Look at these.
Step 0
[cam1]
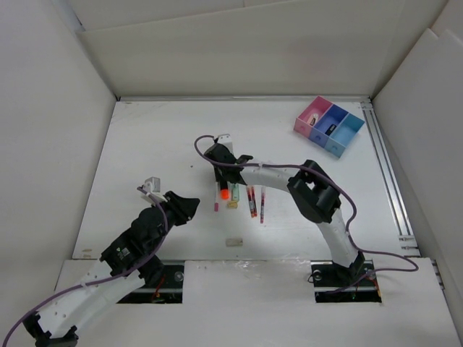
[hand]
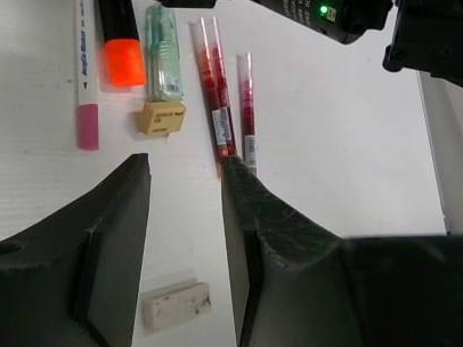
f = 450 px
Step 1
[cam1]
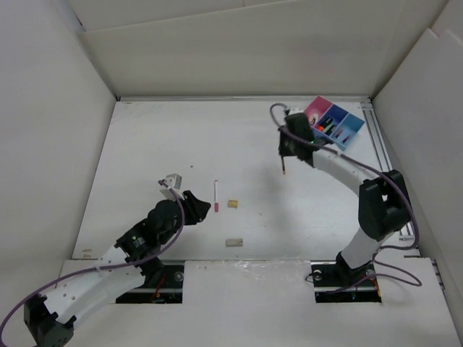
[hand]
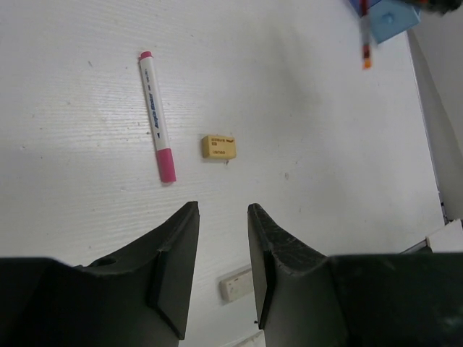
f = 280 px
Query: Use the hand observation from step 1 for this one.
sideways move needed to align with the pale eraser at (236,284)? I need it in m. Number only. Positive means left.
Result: -0.009
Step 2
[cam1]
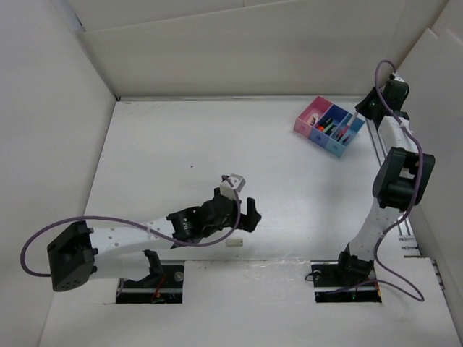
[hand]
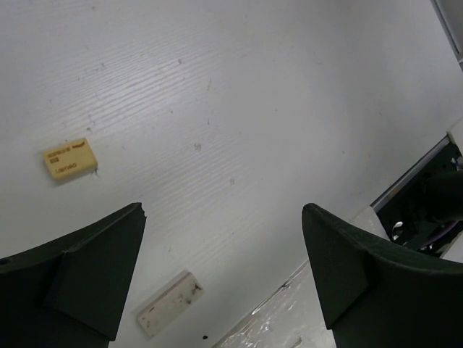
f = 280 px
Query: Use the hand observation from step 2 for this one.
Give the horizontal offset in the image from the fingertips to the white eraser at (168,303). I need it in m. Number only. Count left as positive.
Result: 0.048
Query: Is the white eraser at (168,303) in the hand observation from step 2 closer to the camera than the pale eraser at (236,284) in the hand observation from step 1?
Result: yes
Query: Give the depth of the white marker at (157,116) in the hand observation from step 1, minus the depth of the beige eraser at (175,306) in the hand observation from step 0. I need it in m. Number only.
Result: -0.058
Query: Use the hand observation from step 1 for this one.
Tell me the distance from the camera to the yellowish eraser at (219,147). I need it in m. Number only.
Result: 0.284
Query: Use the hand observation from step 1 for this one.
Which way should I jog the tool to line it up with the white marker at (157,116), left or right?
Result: left
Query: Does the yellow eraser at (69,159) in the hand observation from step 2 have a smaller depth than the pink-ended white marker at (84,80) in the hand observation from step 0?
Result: yes
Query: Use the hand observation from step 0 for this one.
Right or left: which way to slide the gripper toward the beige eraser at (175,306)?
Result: left
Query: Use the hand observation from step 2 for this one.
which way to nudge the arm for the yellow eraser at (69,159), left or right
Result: left
